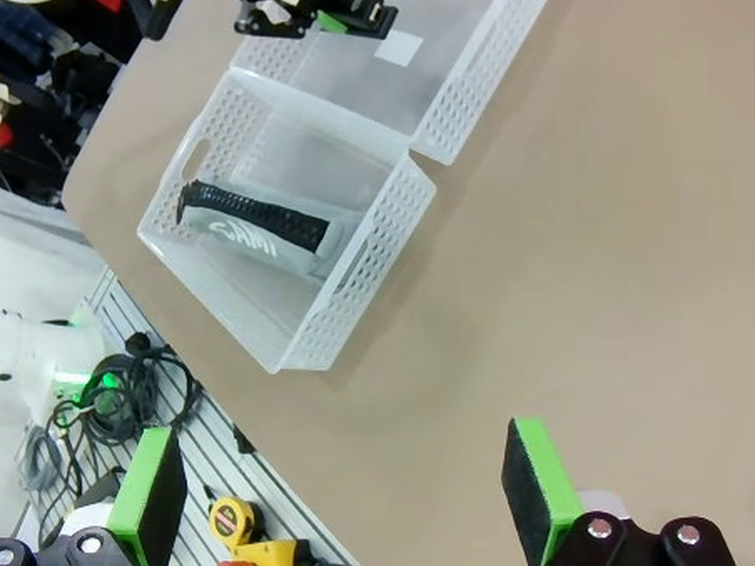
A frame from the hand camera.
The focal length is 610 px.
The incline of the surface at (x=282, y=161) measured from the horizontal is 1 deg.
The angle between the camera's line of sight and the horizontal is 54 deg.
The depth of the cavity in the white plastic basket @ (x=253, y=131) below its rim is 71 mm.
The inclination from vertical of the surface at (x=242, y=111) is 8 deg.
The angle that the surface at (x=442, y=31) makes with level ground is 1 deg.
